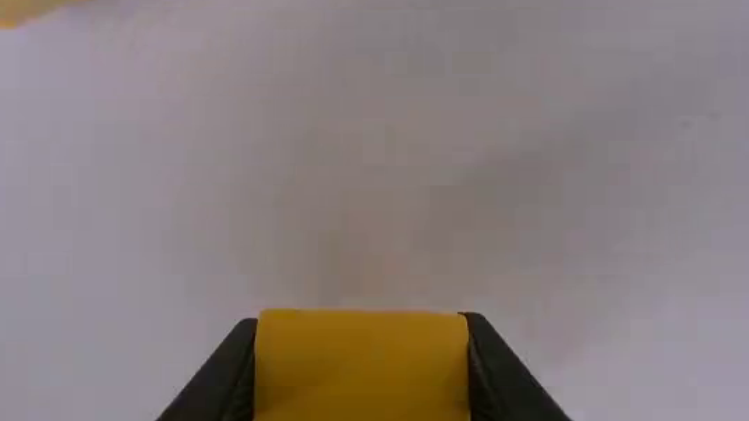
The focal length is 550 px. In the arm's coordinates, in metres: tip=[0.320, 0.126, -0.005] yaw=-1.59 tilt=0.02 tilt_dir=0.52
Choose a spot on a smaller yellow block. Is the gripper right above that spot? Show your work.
Smaller yellow block: at (360, 393)
Where the gripper would land: (368, 347)
Error right in the picture ≈ -0.001 m
Error up in the picture ≈ 0.007 m, ignoring height (the point only appears below the landing spot because of the viewpoint)
Picture right, in the arm's axes = (cos(yaw), sin(yaw)) = (cos(-1.59), sin(-1.59)) = (-0.019, -1.000)
Picture up, in the arm's axes = (-sin(yaw), cos(yaw)) = (1.000, -0.019)
Move = error right × picture right + error up × picture up = -0.001 × (-0.019, -1.000) + 0.007 × (1.000, -0.019) = (0.007, 0.001) m
Target = tip + move = (0.320, 0.126) + (0.007, 0.001) = (0.327, 0.127) m
Distance to move = √(0.007² + 0.001²) = 0.007 m
Lined up (within 0.02 m)? 0.007 < 0.02, so yes
